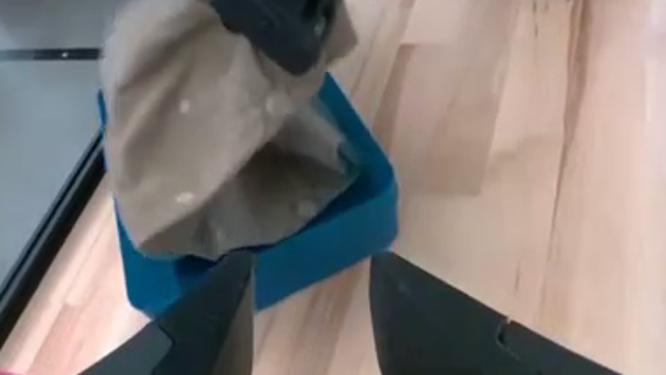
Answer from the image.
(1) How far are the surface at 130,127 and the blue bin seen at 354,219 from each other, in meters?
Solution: about 0.148 meters
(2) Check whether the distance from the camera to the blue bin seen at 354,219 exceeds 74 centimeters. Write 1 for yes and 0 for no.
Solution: 0
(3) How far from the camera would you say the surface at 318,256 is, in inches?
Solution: about 14.8 inches
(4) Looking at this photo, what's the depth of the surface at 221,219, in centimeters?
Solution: about 35.1 centimeters
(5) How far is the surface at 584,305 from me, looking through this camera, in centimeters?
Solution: about 34.7 centimeters
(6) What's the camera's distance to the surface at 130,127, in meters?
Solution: about 0.318 meters
